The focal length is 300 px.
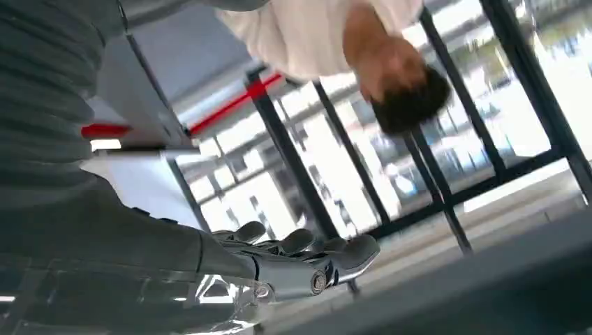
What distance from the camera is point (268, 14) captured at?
3.096 ft
